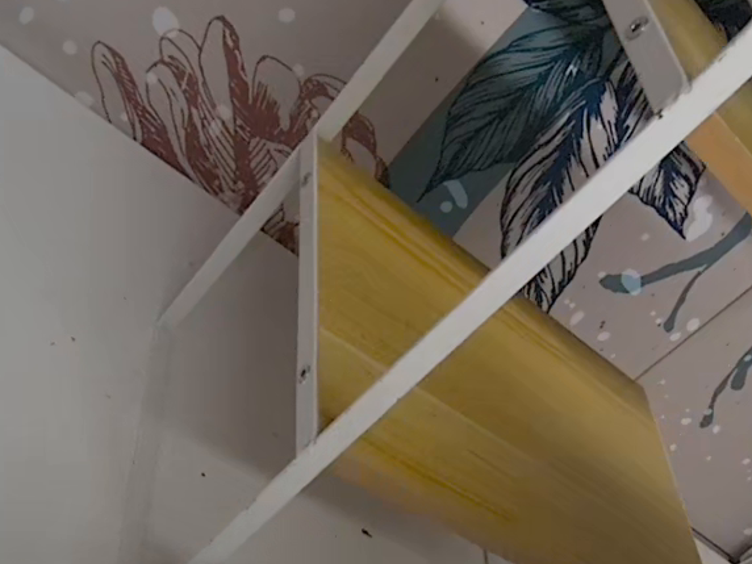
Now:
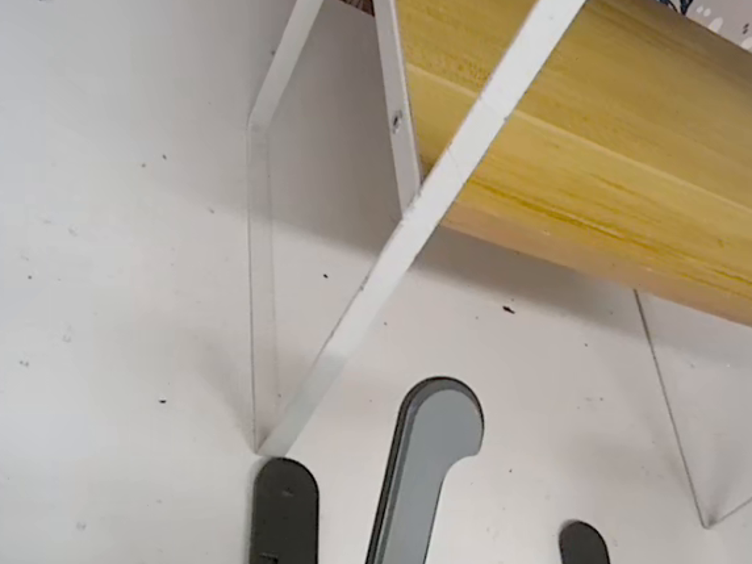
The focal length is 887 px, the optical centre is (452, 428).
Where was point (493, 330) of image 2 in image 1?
[351, 552]
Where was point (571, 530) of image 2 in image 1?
out of view
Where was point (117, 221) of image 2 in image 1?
[17, 392]
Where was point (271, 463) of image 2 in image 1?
out of view
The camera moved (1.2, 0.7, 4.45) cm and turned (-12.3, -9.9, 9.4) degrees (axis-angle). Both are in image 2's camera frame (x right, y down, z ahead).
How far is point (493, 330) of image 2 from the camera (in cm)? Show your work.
Match in image 1: (351, 552)
Lens distortion: small, but non-square pixels can throw off triangulation
Estimated depth ≈ 52.4 cm
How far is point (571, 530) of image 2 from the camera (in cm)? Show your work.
Match in image 1: out of view, so can't triangulate
Estimated depth ≈ 47.1 cm
